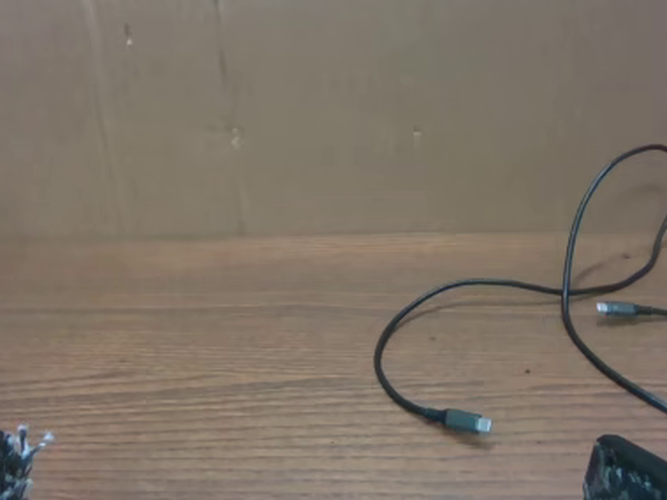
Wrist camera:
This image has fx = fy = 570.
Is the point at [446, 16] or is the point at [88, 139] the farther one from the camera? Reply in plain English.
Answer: The point at [88, 139] is further away.
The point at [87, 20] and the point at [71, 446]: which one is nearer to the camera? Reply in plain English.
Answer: Going with the point at [71, 446].
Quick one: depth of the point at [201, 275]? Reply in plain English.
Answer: 568 millimeters.
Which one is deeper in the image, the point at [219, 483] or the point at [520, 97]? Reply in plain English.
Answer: The point at [520, 97] is further.
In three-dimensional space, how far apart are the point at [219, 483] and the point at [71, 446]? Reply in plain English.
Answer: Just about 108 millimeters.
